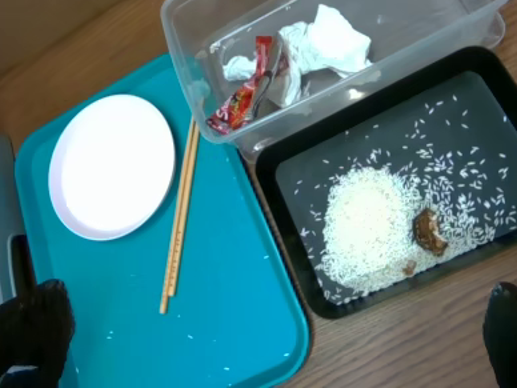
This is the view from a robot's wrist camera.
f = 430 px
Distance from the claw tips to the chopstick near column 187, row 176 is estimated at 45 centimeters.
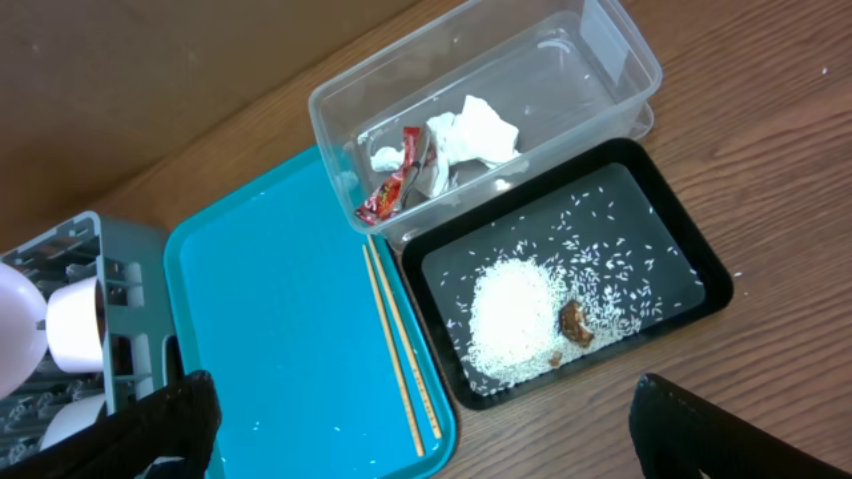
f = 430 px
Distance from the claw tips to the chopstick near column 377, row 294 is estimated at 41 centimeters.
